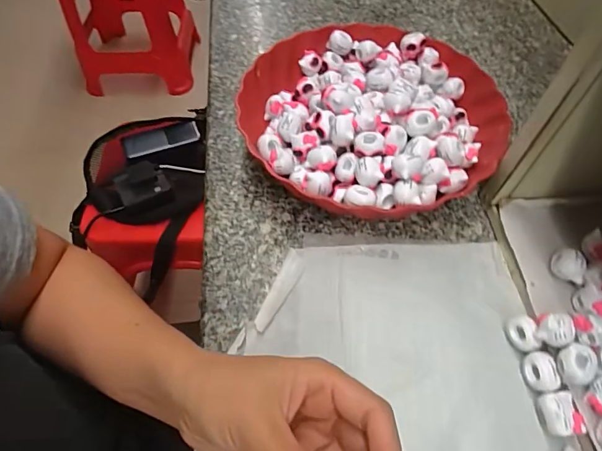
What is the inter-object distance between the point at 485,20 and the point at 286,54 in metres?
0.303

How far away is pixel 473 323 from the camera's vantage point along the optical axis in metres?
0.297

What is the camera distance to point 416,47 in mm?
413

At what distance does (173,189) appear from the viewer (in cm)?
68.6

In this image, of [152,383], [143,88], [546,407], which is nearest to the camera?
[152,383]

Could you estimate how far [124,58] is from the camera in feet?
5.218

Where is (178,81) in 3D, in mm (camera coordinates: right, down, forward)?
(-520, -610, 1692)

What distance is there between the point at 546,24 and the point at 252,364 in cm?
57.9

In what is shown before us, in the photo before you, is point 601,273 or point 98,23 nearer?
point 601,273

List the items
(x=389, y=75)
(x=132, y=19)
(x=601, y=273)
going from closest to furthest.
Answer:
(x=601, y=273)
(x=389, y=75)
(x=132, y=19)

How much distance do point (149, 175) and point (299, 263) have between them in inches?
17.14

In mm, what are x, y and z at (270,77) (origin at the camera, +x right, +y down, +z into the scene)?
(-32, -154, 416)

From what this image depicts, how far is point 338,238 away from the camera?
0.340 metres

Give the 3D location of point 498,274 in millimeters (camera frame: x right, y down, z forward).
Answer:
(158, 39, 319)

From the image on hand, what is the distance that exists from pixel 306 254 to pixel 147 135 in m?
0.482

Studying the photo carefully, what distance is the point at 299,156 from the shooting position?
0.354 metres

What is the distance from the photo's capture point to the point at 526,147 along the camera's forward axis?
0.953 ft

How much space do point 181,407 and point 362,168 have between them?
0.212 m

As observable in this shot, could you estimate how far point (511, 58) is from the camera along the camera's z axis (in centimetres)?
48.4

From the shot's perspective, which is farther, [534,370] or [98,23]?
[98,23]

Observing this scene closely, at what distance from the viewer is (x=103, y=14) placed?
1872mm

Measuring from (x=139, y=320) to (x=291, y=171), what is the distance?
0.162m
